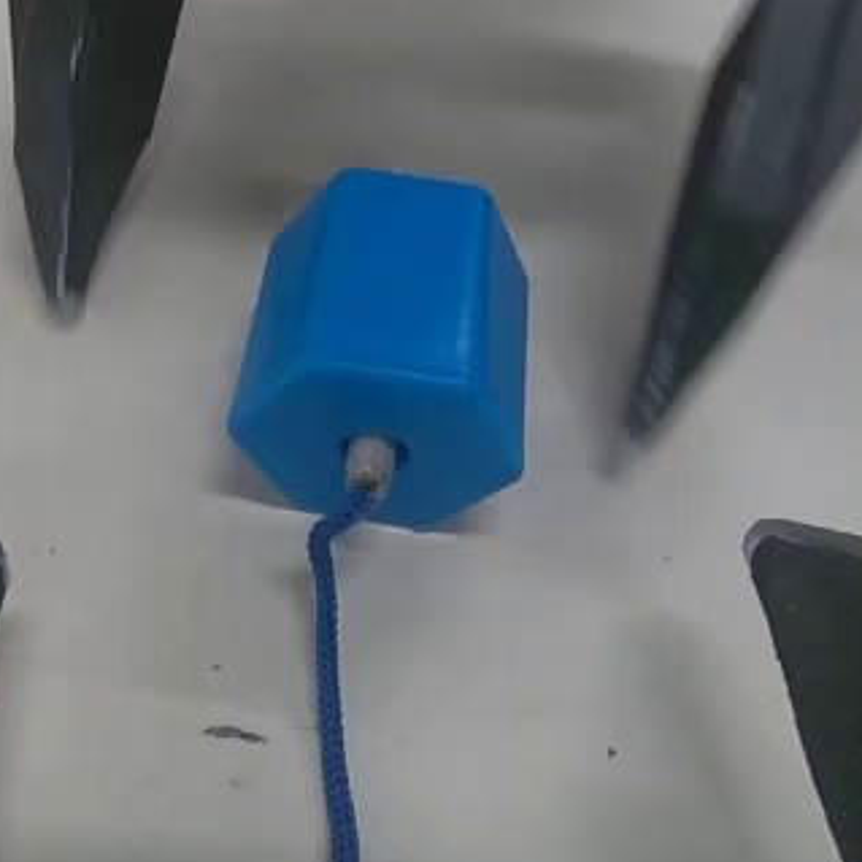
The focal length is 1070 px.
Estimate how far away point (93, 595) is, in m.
0.12
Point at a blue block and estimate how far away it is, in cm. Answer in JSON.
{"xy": [387, 333], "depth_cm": 10.6}
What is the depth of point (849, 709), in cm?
8.4
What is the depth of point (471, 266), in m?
0.11
